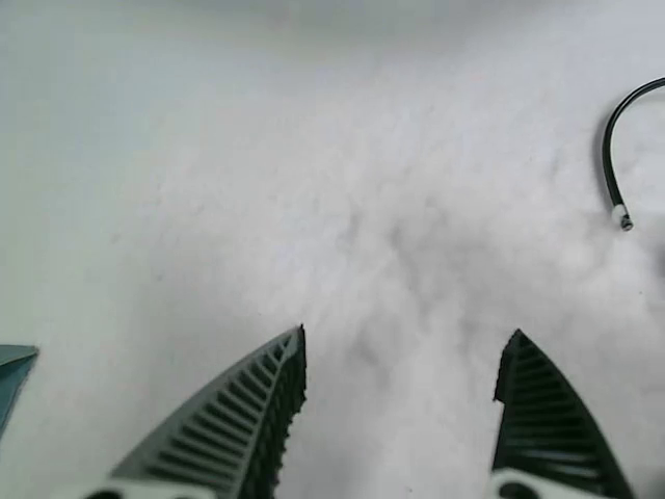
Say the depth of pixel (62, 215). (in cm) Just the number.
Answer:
20.8
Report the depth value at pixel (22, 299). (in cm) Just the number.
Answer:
19.2
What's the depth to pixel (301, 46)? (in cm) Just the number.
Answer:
23.4
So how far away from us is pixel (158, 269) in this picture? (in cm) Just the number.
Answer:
18.9
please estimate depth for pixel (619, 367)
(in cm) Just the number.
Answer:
15.0
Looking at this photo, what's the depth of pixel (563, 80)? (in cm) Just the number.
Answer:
20.3
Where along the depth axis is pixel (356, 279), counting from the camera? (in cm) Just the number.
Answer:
17.5
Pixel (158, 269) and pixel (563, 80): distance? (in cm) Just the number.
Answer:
18.7
